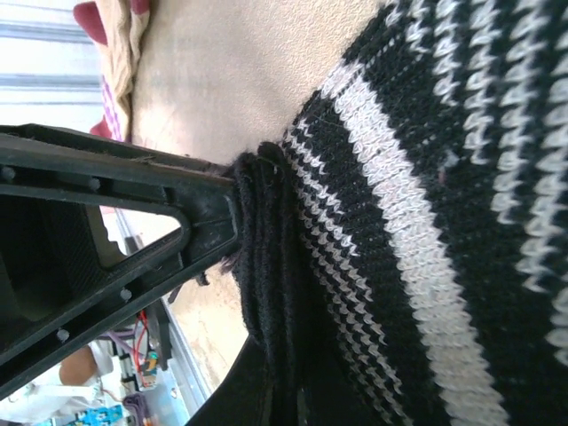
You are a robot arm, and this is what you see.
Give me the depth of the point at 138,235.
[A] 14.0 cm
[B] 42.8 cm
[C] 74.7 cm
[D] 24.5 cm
[B] 42.8 cm
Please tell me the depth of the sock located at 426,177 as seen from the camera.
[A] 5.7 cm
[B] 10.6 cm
[A] 5.7 cm
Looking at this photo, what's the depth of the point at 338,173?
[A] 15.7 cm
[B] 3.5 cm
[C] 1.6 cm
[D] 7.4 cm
[D] 7.4 cm
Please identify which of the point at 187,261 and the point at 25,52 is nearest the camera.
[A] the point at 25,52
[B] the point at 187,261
[B] the point at 187,261
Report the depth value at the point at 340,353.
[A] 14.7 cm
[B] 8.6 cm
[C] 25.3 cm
[B] 8.6 cm
